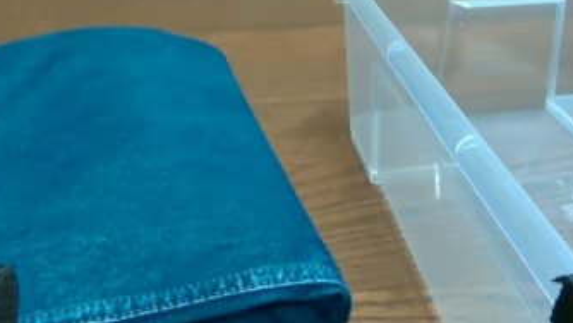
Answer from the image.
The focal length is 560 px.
Distance between end-effector fingertips and the container at x=524, y=43?

38.4 centimeters

